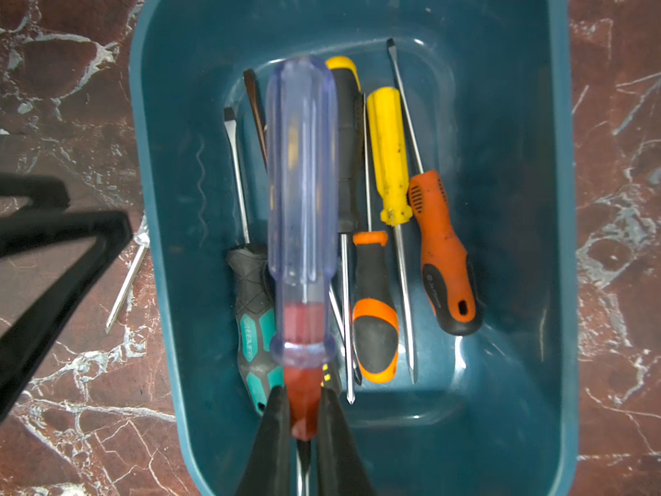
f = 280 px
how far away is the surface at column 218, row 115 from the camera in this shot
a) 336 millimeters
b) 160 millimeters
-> b
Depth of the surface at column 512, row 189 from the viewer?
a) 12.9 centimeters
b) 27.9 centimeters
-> a
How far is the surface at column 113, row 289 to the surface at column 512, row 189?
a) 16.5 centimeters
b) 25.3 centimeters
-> b
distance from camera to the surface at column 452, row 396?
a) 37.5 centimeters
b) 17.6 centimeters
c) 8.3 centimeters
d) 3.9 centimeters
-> b
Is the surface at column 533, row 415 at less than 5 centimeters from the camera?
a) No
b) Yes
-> a
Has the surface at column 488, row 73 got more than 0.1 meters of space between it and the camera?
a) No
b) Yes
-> b
